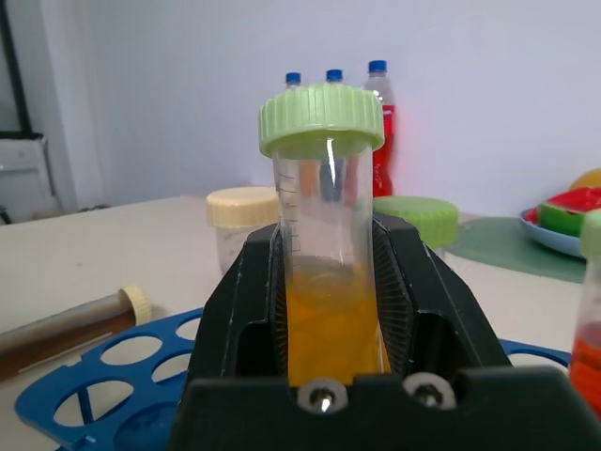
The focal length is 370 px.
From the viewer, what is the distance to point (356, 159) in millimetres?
88

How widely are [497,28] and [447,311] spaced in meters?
0.614

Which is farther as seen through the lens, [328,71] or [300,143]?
[328,71]

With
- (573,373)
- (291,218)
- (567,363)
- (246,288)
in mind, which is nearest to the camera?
(246,288)

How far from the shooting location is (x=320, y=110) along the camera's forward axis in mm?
82

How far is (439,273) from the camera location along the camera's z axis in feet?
0.232

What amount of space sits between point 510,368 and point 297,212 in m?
0.053

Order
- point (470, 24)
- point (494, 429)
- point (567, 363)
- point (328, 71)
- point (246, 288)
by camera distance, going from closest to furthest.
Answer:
point (494, 429) < point (246, 288) < point (567, 363) < point (470, 24) < point (328, 71)

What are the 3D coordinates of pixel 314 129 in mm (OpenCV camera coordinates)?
(4, -21, 81)

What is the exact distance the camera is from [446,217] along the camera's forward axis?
0.341 feet

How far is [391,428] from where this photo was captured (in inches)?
1.95

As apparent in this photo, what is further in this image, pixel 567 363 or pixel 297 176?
pixel 567 363

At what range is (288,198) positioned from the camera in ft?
0.299

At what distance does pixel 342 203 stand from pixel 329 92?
2.5 centimetres

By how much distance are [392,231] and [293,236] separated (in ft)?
0.078

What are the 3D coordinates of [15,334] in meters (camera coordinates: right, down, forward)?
(-0.174, 0.069, 0.227)

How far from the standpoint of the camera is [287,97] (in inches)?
3.29

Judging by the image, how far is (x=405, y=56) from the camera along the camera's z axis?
62.2 cm

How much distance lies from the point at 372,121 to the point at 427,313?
0.149ft

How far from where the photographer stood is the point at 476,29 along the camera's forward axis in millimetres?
548

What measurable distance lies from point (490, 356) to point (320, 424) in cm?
3.3

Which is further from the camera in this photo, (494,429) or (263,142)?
(263,142)

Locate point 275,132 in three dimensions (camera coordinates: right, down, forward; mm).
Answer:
(-5, -21, 86)
